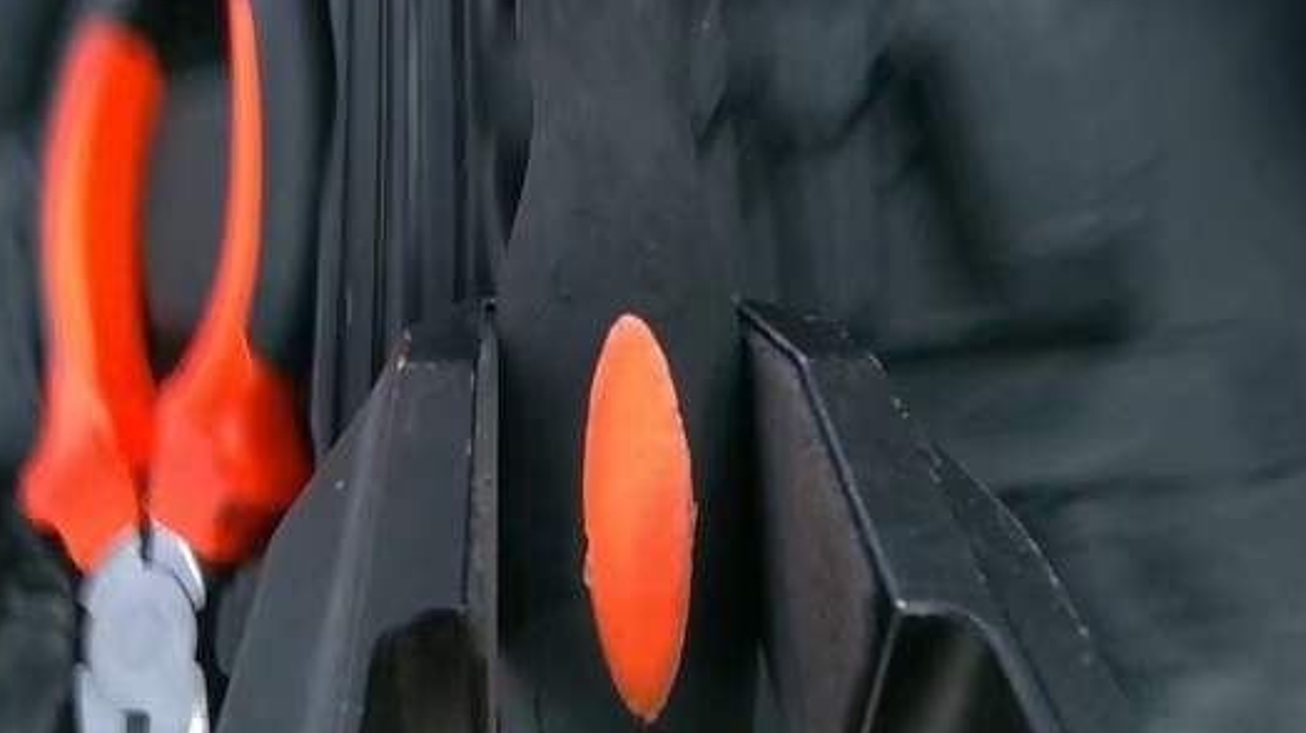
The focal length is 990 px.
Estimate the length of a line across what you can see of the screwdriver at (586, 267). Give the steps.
True size ≈ 1.9 cm
Endpoints: (503, 268), (720, 266)
Apparent size = √((720 − 503)² + (268 − 266)²) = 217 px
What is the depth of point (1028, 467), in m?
0.115
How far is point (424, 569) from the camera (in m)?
0.060
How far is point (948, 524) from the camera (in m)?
0.063
